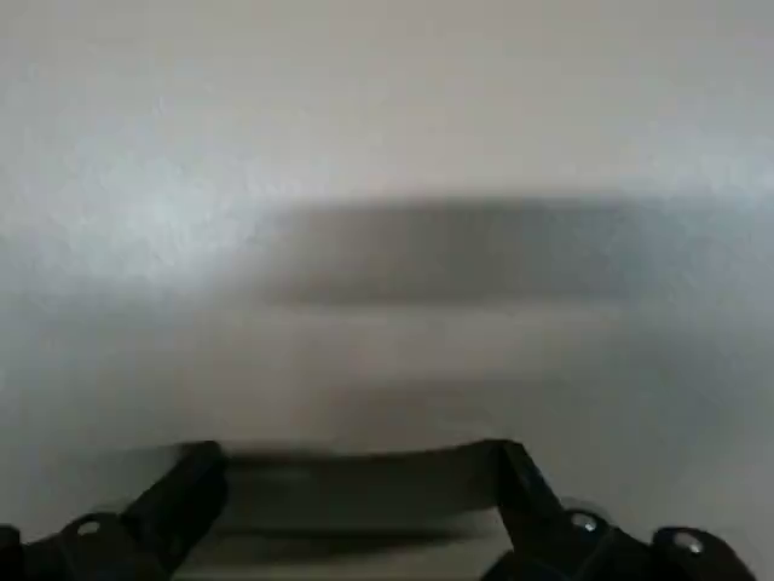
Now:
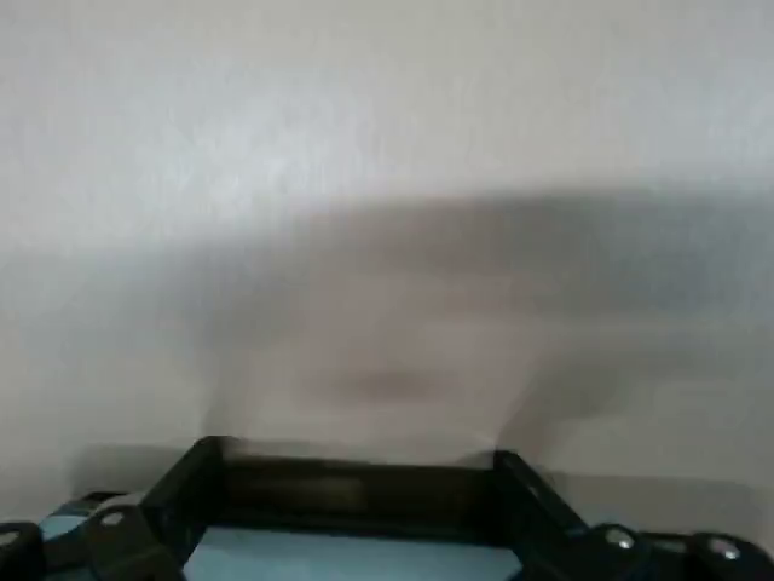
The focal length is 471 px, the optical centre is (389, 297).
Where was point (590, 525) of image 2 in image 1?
on the gripper
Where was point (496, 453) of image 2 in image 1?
on the gripper
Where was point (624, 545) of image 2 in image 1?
on the gripper
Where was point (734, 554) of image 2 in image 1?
on the gripper
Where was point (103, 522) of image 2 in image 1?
on the gripper
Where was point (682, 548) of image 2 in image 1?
on the gripper
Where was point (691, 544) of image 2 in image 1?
on the gripper
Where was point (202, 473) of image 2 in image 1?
on the gripper
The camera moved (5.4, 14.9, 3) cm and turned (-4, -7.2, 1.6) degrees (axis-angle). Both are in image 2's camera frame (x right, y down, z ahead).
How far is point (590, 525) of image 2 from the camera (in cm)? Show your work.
Match in image 1: it moves with the camera, so can't triangulate
Depth ≈ 9.3 cm
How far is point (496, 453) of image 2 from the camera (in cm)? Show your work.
Match in image 1: it moves with the camera, so can't triangulate
Depth ≈ 13.4 cm
